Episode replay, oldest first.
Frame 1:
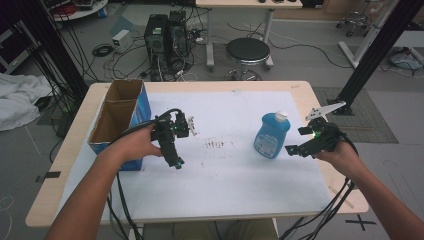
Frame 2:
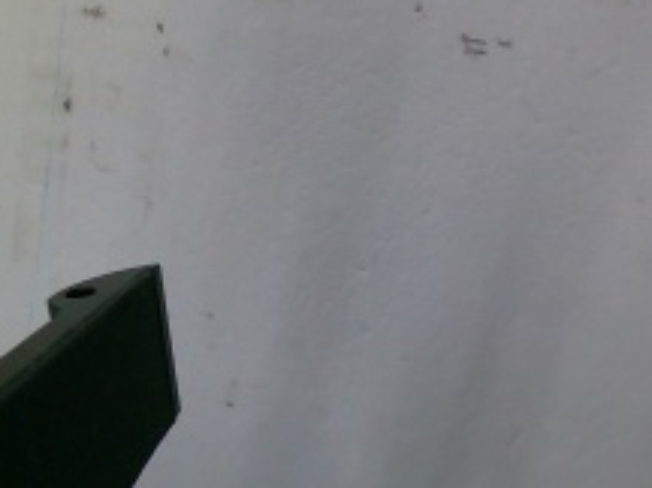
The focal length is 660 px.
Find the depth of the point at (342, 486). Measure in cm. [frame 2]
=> 22.6
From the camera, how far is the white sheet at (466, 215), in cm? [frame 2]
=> 20.9
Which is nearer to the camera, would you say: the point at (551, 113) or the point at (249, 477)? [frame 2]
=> point at (551, 113)
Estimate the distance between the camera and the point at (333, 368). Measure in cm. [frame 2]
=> 22.4
